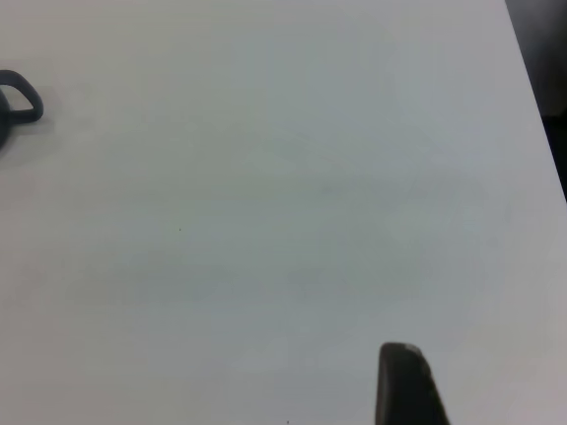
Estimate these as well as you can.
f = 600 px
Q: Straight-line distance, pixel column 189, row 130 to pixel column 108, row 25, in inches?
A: Best guess: 6.7 in.
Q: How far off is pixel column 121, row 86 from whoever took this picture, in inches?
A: Roughly 23.9 in.
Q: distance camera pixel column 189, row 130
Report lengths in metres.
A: Its depth is about 0.582 m.
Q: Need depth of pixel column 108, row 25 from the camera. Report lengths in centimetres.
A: 64.9 cm or so.
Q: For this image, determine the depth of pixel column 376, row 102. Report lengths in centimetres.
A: The camera is 59.9 cm from pixel column 376, row 102.
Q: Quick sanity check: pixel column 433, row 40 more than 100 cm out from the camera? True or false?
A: False.
